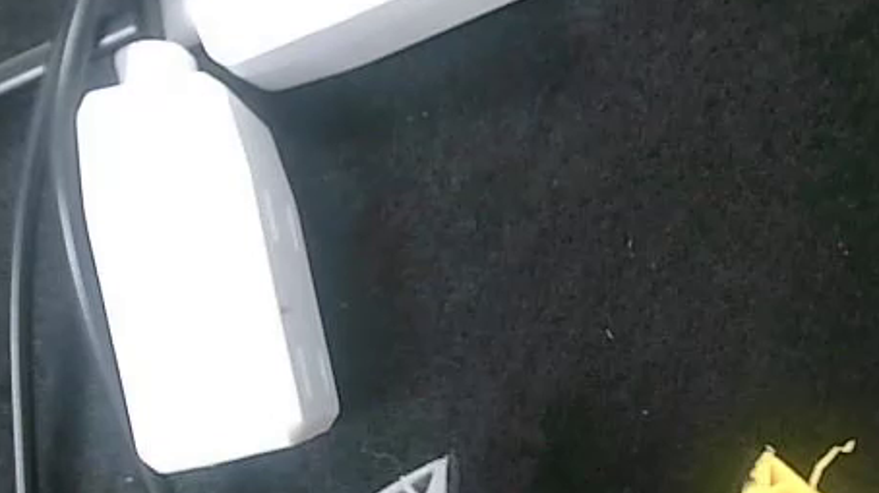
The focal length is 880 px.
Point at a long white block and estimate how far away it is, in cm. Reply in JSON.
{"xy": [204, 279], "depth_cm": 11.1}
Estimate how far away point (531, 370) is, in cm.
14.0
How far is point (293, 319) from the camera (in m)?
0.119
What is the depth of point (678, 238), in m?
0.141
